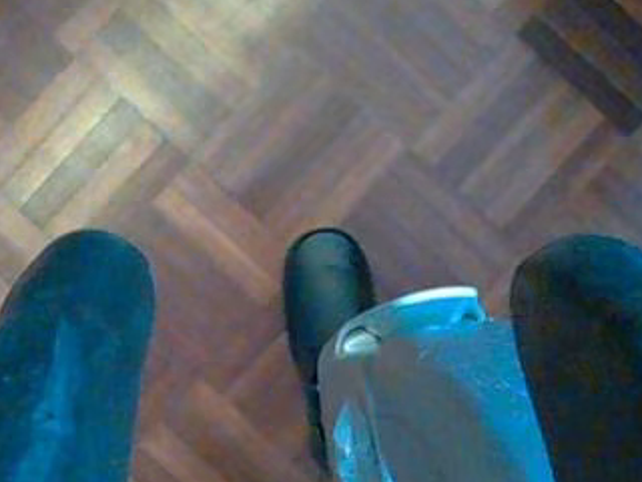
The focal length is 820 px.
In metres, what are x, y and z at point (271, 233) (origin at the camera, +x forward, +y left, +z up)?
(0.647, 0.042, 0.005)

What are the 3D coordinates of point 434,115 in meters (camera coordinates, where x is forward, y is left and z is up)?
(0.651, -0.088, 0.100)

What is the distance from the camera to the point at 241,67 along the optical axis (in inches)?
25.20

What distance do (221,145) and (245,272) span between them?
103mm

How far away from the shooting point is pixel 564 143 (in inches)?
25.93

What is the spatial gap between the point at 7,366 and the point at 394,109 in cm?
60.1

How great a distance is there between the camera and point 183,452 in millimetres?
646

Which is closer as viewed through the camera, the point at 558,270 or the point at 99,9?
the point at 558,270

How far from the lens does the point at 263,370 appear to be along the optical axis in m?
0.650

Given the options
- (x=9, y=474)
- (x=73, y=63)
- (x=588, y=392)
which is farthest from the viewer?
(x=73, y=63)

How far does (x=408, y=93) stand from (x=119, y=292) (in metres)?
0.586

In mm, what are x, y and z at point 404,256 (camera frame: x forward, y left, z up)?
(654, -64, -13)

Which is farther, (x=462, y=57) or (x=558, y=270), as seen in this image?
(x=462, y=57)

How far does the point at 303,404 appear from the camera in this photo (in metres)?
0.654

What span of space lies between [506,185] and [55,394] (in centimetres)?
61.9

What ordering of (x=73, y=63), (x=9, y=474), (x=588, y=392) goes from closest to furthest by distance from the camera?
(x=9, y=474)
(x=588, y=392)
(x=73, y=63)

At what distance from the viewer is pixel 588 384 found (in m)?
0.085

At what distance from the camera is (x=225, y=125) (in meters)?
0.641

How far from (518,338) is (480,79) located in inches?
22.53

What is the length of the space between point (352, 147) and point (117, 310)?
57.6 centimetres

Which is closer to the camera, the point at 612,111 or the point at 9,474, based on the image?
the point at 9,474

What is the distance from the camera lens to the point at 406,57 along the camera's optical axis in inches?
25.52

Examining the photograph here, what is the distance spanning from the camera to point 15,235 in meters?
0.631
